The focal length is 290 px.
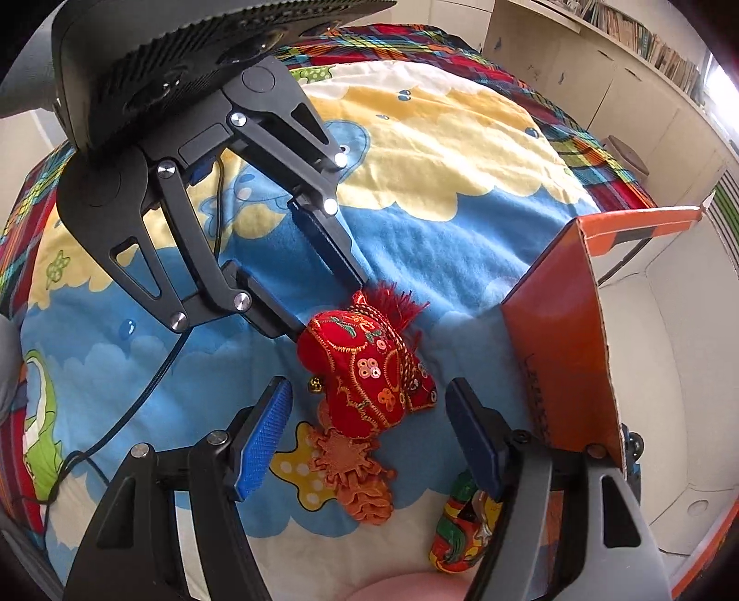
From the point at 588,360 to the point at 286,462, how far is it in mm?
140

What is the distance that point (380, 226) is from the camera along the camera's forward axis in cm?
17.8

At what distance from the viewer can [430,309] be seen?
0.15 m

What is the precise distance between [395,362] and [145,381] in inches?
6.20

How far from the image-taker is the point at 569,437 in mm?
82

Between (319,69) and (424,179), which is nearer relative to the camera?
(424,179)

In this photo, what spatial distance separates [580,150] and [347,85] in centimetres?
34.4

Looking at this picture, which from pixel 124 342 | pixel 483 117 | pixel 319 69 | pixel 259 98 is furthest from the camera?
pixel 319 69

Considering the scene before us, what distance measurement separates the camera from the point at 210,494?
0.160 feet

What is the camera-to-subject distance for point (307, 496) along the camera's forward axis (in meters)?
0.12

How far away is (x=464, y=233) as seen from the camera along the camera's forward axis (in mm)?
180

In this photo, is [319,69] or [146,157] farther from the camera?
[319,69]

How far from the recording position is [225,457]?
0.215 ft

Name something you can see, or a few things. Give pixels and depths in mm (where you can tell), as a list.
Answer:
- box [568, 352]: 84 mm
- pouch [370, 370]: 107 mm
- black cable [144, 398]

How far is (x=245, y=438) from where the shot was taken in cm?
7.1

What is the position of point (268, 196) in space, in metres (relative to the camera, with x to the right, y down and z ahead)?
(-0.069, -0.077, 0.185)

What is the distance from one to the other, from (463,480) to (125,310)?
24.4 cm

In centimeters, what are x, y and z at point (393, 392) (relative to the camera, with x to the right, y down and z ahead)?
(1.1, 3.5, 10.7)
